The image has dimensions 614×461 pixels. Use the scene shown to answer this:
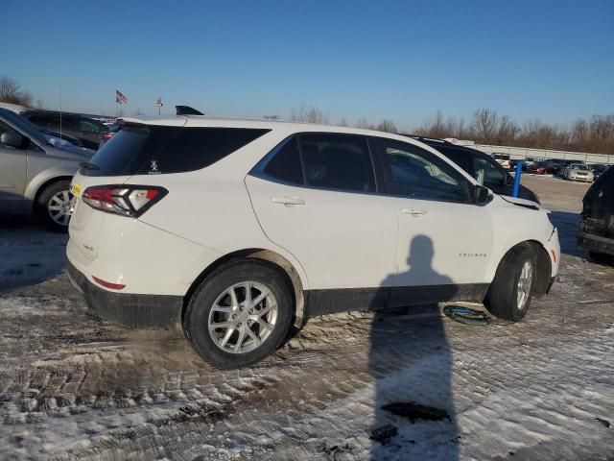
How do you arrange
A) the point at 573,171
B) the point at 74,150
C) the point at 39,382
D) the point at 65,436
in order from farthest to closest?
the point at 573,171 > the point at 74,150 > the point at 39,382 > the point at 65,436

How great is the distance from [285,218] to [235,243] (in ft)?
1.36

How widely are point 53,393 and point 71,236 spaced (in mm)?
1134

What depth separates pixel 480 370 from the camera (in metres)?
3.91

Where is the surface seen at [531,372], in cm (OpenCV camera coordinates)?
(178, 113, 395)

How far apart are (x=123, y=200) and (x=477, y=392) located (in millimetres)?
2758

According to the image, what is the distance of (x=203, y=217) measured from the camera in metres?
3.28

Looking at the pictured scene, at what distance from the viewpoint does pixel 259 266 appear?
11.5 feet

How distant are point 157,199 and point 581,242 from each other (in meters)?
7.01

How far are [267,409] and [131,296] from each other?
1.13 m

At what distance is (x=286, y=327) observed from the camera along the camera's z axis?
12.2 ft

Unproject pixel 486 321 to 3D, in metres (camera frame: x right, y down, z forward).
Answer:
(1.84, 0.93, 5.09)

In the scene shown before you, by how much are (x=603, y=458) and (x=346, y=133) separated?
110 inches

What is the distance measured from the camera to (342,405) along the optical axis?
10.6ft

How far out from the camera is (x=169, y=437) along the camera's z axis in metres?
2.78

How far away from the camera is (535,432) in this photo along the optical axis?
3076 mm

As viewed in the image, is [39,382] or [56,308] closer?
[39,382]

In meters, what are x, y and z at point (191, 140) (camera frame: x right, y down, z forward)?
(-0.80, -0.62, 3.45)

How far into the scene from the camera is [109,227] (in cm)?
315

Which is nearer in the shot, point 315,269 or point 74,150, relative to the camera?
point 315,269

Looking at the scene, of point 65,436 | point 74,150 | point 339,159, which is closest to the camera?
point 65,436

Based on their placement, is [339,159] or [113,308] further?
[339,159]

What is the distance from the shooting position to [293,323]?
415 cm
